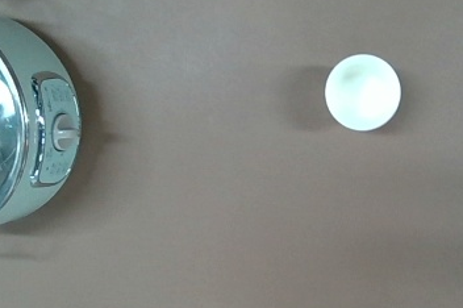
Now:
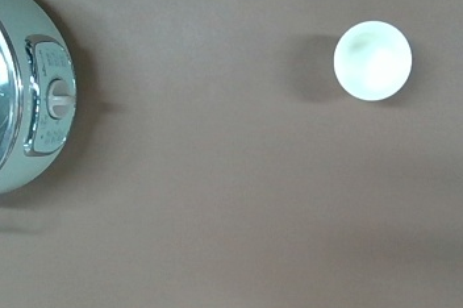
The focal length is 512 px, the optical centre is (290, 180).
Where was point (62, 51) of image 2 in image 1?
[67, 87]
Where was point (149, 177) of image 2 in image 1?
[150, 203]
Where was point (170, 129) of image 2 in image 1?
[170, 158]
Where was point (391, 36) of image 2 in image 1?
[380, 68]
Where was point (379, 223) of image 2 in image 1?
[374, 246]
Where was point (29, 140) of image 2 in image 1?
[35, 171]
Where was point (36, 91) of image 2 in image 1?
[41, 124]
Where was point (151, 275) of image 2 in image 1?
[154, 299]
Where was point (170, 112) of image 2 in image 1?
[170, 141]
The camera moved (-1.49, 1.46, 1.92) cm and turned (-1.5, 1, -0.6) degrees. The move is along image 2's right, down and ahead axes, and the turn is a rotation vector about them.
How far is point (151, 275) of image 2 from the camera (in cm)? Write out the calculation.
Match in image 1: (154, 299)
Lens distortion: small
With the camera's turn undone = (154, 299) rotated by (1.5, -1, 0.6) degrees = (144, 284)
Disparity in y = 284 - 275 = 9 px, too small to triangulate
Depth by eye ≈ 63.6 cm
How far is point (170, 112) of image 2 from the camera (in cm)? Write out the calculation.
Match in image 1: (170, 141)
Lens distortion: small
With the camera's turn undone = (170, 141) rotated by (1.5, -1, 0.6) degrees = (161, 126)
Disparity in y = 126 - 112 = 14 px
Pixels from centre = 126 - 180 = -54 px
Depth = (focal length * move down - pixels from centre * move ahead) / disparity = (512 * 1.46 - (-54) * 1.92) / 14 = (747.52 - (-103.68)) / 14 = 851.2 / 14 = 60.8 cm
